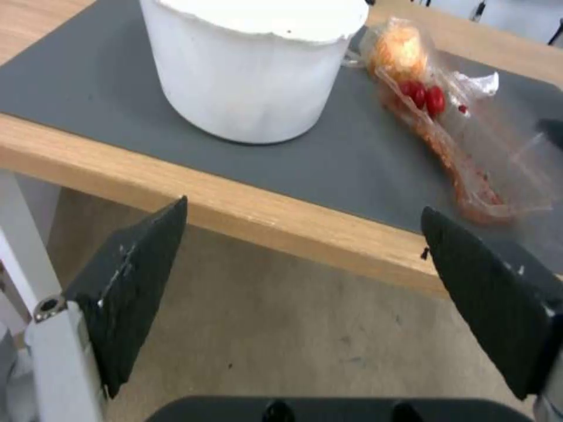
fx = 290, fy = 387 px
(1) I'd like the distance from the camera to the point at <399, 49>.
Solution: 14.8 inches
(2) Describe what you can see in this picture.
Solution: A wooden-edged table with a dark grey surface holds a white, rounded container and a clear plastic bag with orange and red items in it. Two black gripper fingers reach in from the left and right, and a plain brownish floor shows below the table.
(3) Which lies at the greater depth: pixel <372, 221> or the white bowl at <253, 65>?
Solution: Pixel <372, 221>
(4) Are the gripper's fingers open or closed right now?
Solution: The gripper is open.
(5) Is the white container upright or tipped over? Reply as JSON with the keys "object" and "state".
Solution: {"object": "white container", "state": "upright"}
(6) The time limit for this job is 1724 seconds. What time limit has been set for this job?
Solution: The time limit is 1724 seconds.
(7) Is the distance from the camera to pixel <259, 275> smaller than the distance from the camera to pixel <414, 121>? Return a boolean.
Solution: False
